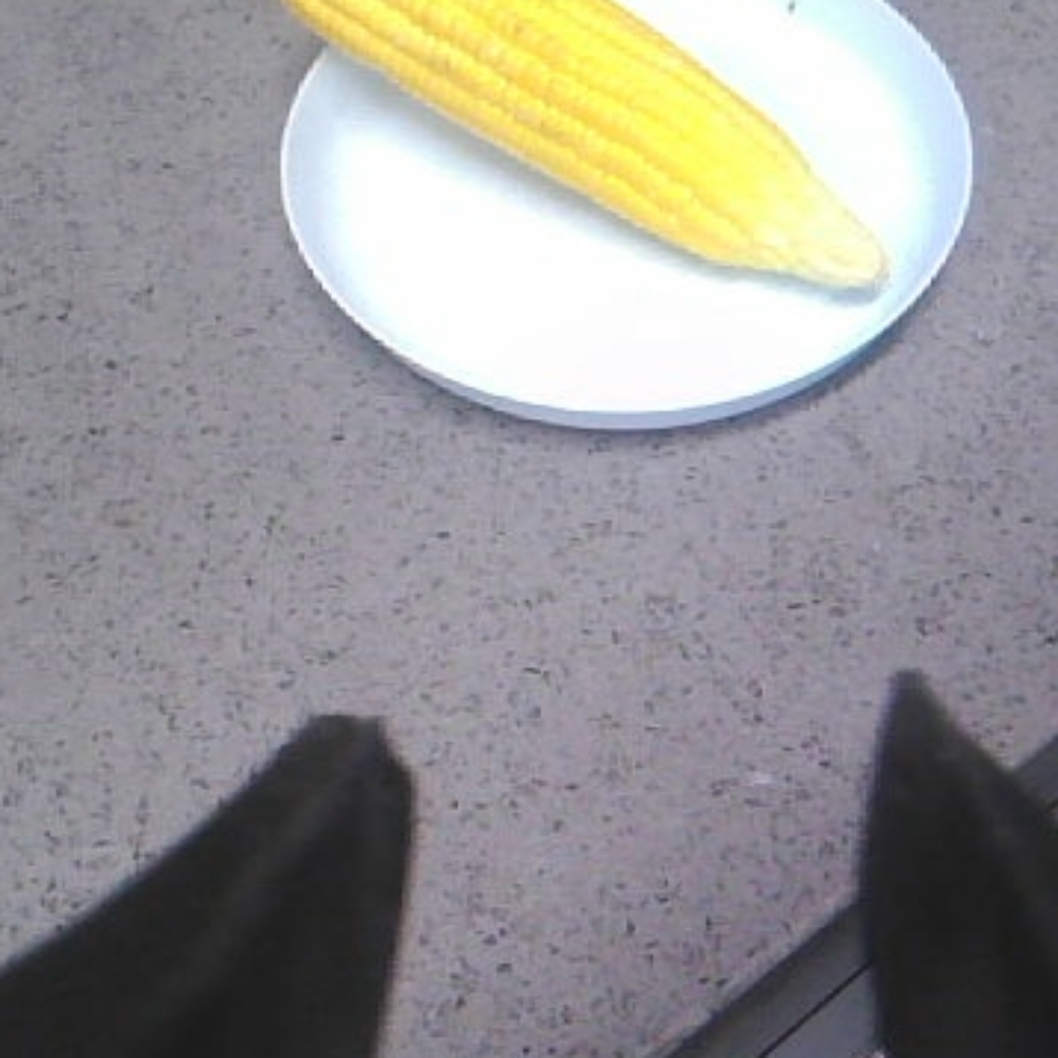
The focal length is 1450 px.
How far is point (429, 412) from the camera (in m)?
0.361
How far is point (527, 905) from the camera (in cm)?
29.3
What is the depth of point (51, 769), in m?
0.310
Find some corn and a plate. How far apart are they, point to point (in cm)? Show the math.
Corn: pixel (480, 28), depth ≈ 36.0 cm
Plate: pixel (495, 279), depth ≈ 38.0 cm
Difference in the image plane ≈ 5.9 cm
Depth difference = 38.0 − 36.0 = 2.0 cm
Distance = √(difference in the image plane² + depth difference²) = √(5.9² + 2.0²) = 6.2 cm
